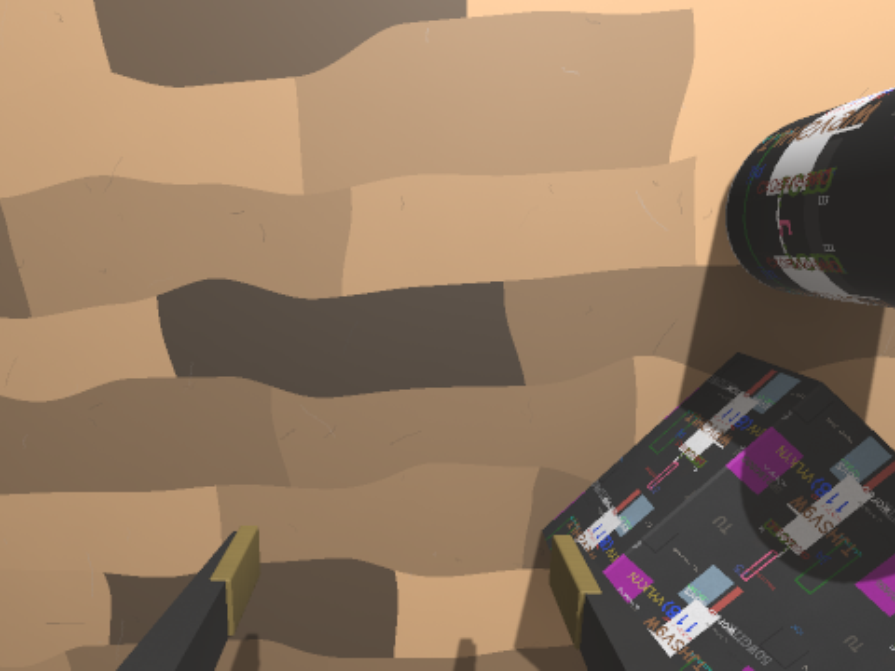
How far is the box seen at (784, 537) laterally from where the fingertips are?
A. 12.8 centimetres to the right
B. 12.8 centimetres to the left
A.
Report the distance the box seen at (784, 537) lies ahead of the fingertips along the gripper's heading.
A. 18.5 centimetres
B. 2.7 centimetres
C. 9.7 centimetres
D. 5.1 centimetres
B.
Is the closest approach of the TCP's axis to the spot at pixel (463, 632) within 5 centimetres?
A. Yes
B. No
B.
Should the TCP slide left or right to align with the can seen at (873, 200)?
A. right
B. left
A.
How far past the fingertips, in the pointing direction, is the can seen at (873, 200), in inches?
0.2 inches
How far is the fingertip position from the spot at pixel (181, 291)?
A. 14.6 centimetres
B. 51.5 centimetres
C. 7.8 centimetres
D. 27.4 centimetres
A.
